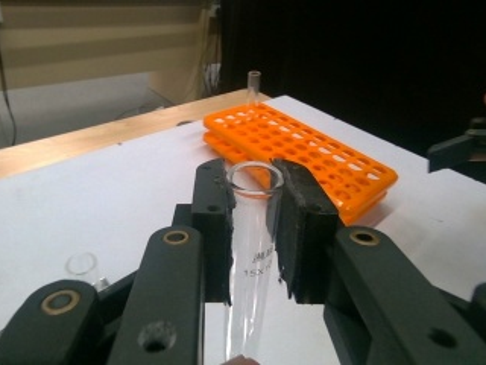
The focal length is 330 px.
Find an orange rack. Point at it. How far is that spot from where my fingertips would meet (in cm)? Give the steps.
Where the fingertips would meet: pixel (245, 201), depth ≈ 11.2 cm
Orange rack: pixel (252, 133), depth ≈ 44.6 cm
Ahead = object depth - fingertip depth = 44.6 - 11.2 = 33.4 cm
Right of the fingertips ≈ 4.2 cm
Down from the fingertips ≈ -7.2 cm
Total distance = sqrt(ahead^2 + right^2 + down^2) = sqrt(33.4^2 + 4.2^2 + (-7.2)^2) = 34.4 cm
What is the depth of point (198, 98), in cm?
200.1
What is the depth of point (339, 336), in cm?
7.3
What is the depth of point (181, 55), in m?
1.83
